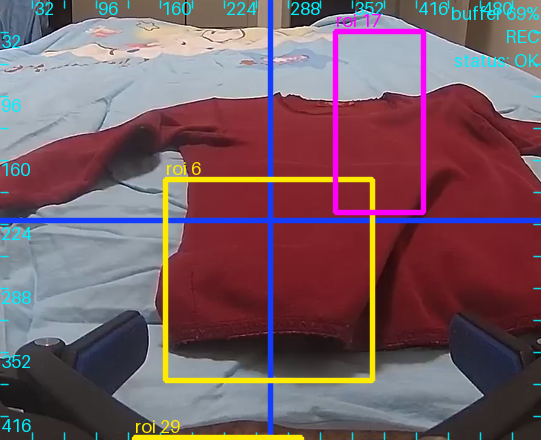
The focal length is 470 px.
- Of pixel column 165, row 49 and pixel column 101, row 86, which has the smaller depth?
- That would be pixel column 101, row 86.
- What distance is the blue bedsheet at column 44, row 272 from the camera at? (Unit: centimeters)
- 31.8 cm from the camera.
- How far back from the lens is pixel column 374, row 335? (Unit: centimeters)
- Around 27.0 cm.
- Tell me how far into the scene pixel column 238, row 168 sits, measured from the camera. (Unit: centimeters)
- Around 45.5 cm.
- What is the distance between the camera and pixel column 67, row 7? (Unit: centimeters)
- 284.4 cm.
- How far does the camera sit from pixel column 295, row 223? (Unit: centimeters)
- The camera is 36.5 cm from pixel column 295, row 223.
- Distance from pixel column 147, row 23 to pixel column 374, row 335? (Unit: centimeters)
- I get 184.0 cm.
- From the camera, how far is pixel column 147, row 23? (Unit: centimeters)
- Roughly 178.2 cm.
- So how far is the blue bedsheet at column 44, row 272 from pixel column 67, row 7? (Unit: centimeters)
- Roughly 320.9 cm.
